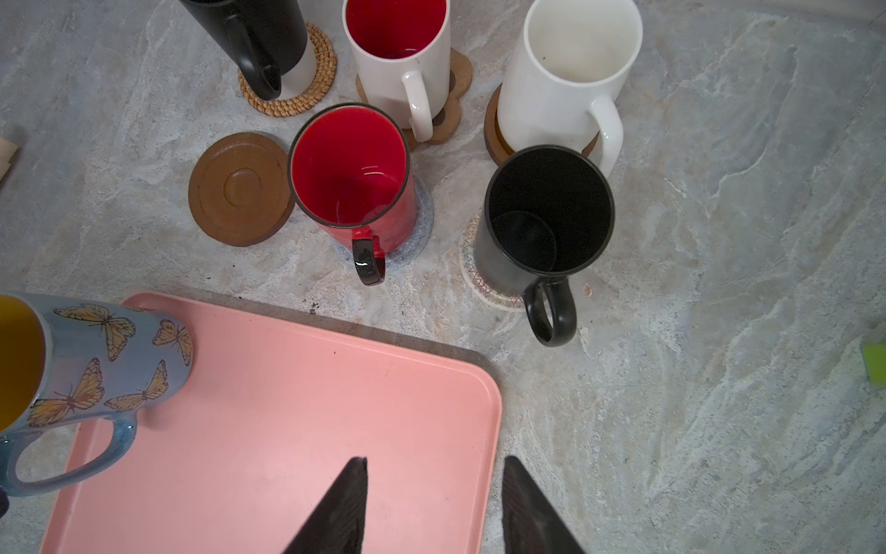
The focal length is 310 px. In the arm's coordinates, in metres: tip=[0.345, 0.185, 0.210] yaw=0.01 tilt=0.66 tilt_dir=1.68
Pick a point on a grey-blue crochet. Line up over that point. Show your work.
Grey-blue crochet: at (421, 225)
Where the gripper would land: (441, 398)
Error right in the picture ~ -0.017 m
Error up in the picture ~ 0.152 m
Picture right, in the arm's axes = (cos(yaw), sin(yaw)) = (cos(0.01), sin(0.01)) = (1.000, 0.010)
Picture up, in the arm's axes = (-sin(yaw), cos(yaw)) = (-0.010, 1.000)
Move = error right * picture right + error up * picture up = -0.017 * (1.000, 0.010) + 0.152 * (-0.010, 1.000) = (-0.019, 0.152) m
Target = tip + move = (0.345, 0.185) + (-0.019, 0.152) = (0.326, 0.337) m
Length of the move = sqrt((-0.019)**2 + 0.152**2) = 0.153 m
Lined up to begin with (within 0.02 m)? 0.153 >= 0.02, so no
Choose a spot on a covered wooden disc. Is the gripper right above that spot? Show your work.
Covered wooden disc: at (494, 134)
Where the gripper would land: (441, 398)
Error right in the picture ~ 0.056 m
Error up in the picture ~ 0.233 m
Picture right, in the arm's axes = (cos(yaw), sin(yaw)) = (cos(0.01), sin(0.01)) = (1.000, 0.010)
Picture up, in the arm's axes = (-sin(yaw), cos(yaw)) = (-0.010, 1.000)
Move = error right * picture right + error up * picture up = 0.056 * (1.000, 0.010) + 0.233 * (-0.010, 1.000) = (0.054, 0.234) m
Target = tip + move = (0.345, 0.185) + (0.054, 0.234) = (0.399, 0.419) m
Length of the move = sqrt(0.054**2 + 0.234**2) = 0.240 m
Lined up (within 0.02 m)? 0.240 >= 0.02, so no
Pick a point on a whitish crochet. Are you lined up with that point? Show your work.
Whitish crochet: at (479, 283)
Where the gripper would land: (441, 398)
Error right in the picture ~ 0.037 m
Error up in the picture ~ 0.098 m
Picture right, in the arm's axes = (cos(yaw), sin(yaw)) = (cos(0.01), sin(0.01)) = (1.000, 0.010)
Picture up, in the arm's axes = (-sin(yaw), cos(yaw)) = (-0.010, 1.000)
Move = error right * picture right + error up * picture up = 0.037 * (1.000, 0.010) + 0.098 * (-0.010, 1.000) = (0.036, 0.098) m
Target = tip + move = (0.345, 0.185) + (0.036, 0.098) = (0.381, 0.283) m
Length of the move = sqrt(0.036**2 + 0.098**2) = 0.104 m
Lined up (within 0.02 m)? 0.104 >= 0.02, so no
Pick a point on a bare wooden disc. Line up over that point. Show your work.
Bare wooden disc: at (240, 189)
Where the gripper would land: (441, 398)
Error right in the picture ~ -0.203 m
Error up in the picture ~ 0.194 m
Picture right, in the arm's axes = (cos(yaw), sin(yaw)) = (cos(0.01), sin(0.01)) = (1.000, 0.010)
Picture up, in the arm's axes = (-sin(yaw), cos(yaw)) = (-0.010, 1.000)
Move = error right * picture right + error up * picture up = -0.203 * (1.000, 0.010) + 0.194 * (-0.010, 1.000) = (-0.205, 0.192) m
Target = tip + move = (0.345, 0.185) + (-0.205, 0.192) = (0.140, 0.377) m
Length of the move = sqrt((-0.205)**2 + 0.192**2) = 0.281 m
Lined up to begin with (within 0.02 m)? 0.281 >= 0.02, so no
